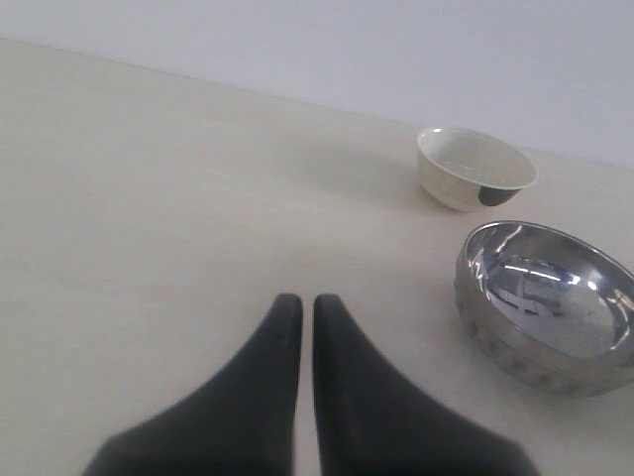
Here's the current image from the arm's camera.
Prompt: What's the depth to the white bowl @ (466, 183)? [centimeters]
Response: 44

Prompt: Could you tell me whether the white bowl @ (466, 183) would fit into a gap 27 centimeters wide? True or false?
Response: true

